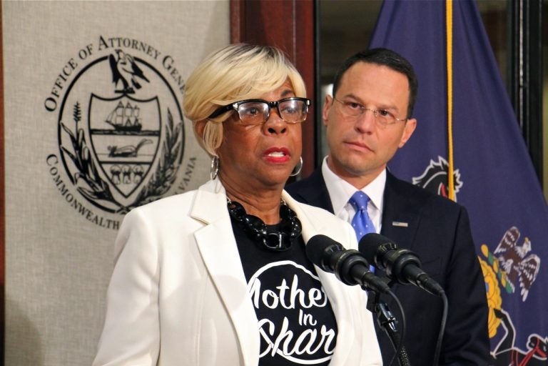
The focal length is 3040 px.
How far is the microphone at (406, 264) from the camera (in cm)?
435.6
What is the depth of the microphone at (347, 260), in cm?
436.4
